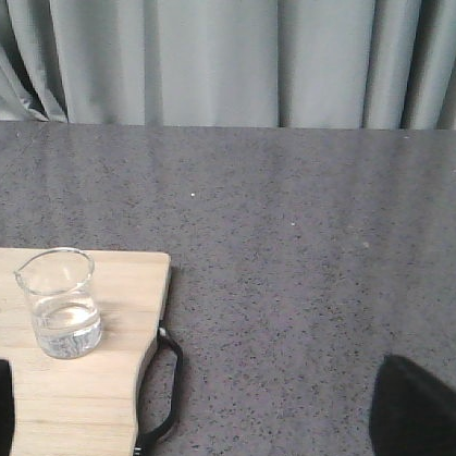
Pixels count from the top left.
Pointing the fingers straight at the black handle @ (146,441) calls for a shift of 3 cm to the left and 14 cm down.
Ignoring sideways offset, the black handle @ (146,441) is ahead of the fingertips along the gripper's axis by 15 cm.
